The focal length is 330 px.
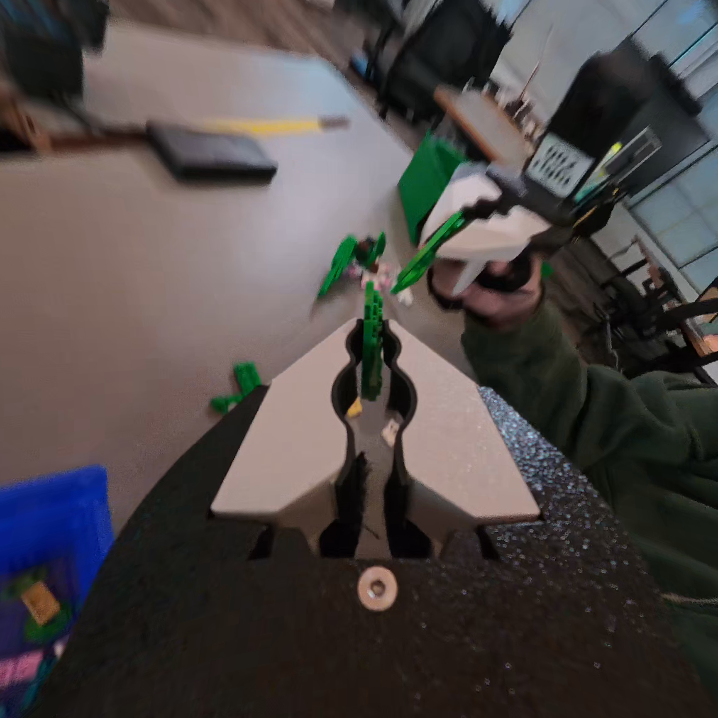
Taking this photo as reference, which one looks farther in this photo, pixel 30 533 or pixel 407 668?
pixel 30 533

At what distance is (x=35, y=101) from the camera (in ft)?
0.97

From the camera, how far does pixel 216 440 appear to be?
8.1 centimetres

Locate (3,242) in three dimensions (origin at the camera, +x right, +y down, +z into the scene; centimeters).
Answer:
(-23.2, -7.7, 23.1)

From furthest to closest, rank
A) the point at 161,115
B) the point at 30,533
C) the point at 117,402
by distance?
the point at 161,115 → the point at 117,402 → the point at 30,533

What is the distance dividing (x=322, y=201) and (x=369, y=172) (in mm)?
194

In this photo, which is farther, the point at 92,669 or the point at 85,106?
the point at 85,106

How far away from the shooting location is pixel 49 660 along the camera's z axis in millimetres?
156

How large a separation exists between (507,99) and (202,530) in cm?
353.6

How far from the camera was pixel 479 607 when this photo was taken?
47mm

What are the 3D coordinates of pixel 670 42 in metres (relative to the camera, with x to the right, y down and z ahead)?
(4.208, -4.265, 4.256)

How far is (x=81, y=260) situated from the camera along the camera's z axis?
0.830 ft

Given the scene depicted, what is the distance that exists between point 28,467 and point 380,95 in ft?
7.95

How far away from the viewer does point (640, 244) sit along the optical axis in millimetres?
3793

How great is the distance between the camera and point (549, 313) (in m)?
0.33

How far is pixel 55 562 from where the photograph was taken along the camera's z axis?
6.79 inches

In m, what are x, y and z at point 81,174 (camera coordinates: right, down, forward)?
(-0.228, -0.153, 0.286)

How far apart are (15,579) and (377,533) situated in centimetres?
21.1

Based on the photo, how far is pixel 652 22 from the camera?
4248mm

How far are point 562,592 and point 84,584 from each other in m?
0.19

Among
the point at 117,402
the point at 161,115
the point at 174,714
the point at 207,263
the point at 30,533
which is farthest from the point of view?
the point at 161,115

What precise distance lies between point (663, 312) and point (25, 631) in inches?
152.82

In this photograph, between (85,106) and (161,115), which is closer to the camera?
(85,106)
